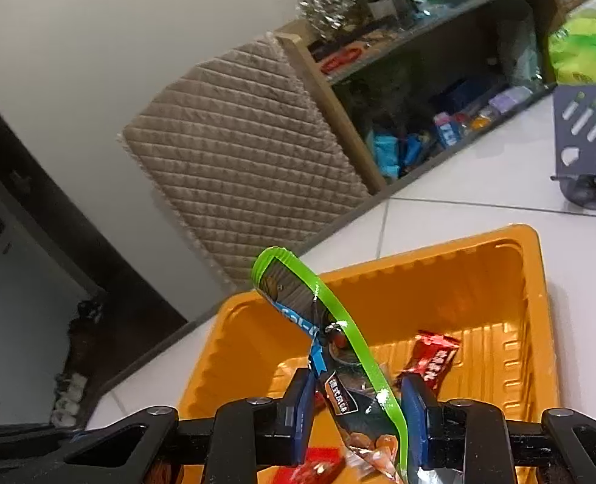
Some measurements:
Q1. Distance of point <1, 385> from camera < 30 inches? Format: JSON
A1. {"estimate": false}

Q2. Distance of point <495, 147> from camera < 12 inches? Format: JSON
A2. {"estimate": false}

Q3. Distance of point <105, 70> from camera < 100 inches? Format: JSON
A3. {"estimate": true}

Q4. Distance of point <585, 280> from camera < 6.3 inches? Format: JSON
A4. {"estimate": false}

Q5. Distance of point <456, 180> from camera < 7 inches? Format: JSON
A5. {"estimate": false}

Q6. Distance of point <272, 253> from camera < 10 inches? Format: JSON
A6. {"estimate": true}

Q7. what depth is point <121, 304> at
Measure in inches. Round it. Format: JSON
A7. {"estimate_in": 109}

